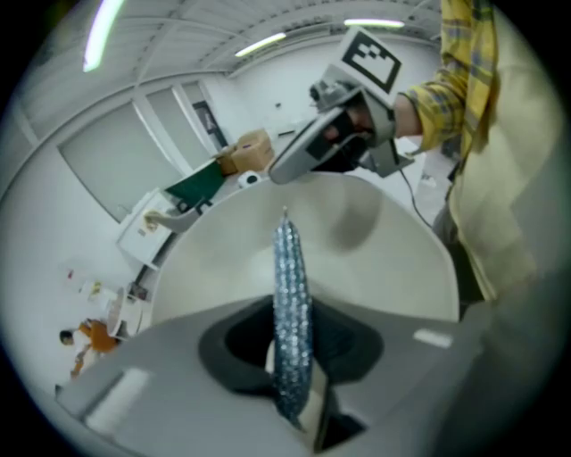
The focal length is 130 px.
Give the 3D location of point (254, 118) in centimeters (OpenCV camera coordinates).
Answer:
(-111.6, -385.8, 379.7)

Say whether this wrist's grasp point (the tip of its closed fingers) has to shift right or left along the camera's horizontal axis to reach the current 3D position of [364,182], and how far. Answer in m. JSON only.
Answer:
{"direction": "right", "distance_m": 0.076}

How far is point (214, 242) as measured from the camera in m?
0.206

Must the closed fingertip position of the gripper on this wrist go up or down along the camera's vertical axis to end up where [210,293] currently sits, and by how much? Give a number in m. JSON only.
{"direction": "down", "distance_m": 0.045}

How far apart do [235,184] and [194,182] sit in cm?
73.2

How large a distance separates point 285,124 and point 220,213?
5.041m

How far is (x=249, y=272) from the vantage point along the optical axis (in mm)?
215

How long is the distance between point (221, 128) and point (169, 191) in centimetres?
255.0

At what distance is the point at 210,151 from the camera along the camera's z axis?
9.209 ft

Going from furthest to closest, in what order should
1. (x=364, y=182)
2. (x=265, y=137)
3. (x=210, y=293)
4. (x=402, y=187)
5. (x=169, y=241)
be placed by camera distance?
(x=265, y=137)
(x=169, y=241)
(x=402, y=187)
(x=210, y=293)
(x=364, y=182)

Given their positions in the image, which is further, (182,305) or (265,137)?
(265,137)

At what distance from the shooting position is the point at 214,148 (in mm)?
2794

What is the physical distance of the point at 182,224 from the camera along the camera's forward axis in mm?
809

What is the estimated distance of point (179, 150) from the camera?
7.078 ft

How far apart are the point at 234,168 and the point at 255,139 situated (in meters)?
0.762

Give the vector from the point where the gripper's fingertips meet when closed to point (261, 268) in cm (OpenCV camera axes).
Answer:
(-5.0, 1.2, 10.8)

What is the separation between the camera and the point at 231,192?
2235 mm

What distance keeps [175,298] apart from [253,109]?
545.0 centimetres

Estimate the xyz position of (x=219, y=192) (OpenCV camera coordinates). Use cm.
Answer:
(-133.1, -72.9, 241.7)

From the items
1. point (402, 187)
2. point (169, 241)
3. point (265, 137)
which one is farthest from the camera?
point (265, 137)

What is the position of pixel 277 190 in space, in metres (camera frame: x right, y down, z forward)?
(-0.015, -0.060, 0.200)

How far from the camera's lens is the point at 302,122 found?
3359 millimetres

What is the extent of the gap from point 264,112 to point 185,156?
3031 mm

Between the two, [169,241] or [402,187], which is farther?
[169,241]

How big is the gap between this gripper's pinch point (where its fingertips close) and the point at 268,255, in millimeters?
122

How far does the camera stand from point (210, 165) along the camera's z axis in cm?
228.2
